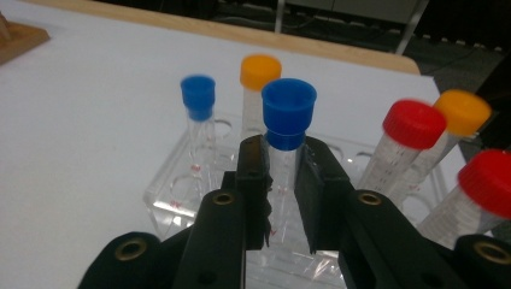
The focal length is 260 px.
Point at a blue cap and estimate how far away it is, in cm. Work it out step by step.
Pixel: (198, 84)
Edge pixels: (198, 75), (198, 121)
Apparent span = 121 − 75 = 46 px
True span ≈ 2.2 cm
Distance from the camera = focal length × true span / apparent span = 260 × 2.2 / 46 = 12.4 cm
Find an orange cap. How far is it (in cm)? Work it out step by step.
Pixel: (262, 68)
Edge pixels: (241, 72), (280, 72)
Apparent span = 280 − 241 = 39 px
True span ≈ 1.9 cm
Distance from the camera = focal length × true span / apparent span = 260 × 1.9 / 39 = 12.7 cm
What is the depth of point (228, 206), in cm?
6.9
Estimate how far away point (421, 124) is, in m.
0.097
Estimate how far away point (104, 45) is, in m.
0.372
